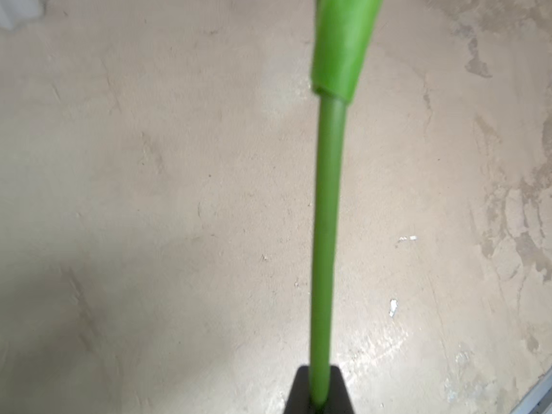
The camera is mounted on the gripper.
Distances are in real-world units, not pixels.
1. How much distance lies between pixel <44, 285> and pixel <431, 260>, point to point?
Roughly 9.5 inches in a straight line.
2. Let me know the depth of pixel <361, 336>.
Approximately 8.4 inches.
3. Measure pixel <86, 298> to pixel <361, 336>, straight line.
approx 6.3 inches
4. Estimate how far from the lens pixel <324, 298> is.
Maybe 2.9 inches.
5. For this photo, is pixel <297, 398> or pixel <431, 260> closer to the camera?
Pixel <297, 398>, it seems.
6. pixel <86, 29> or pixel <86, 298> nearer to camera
Pixel <86, 298>, by the look of it.
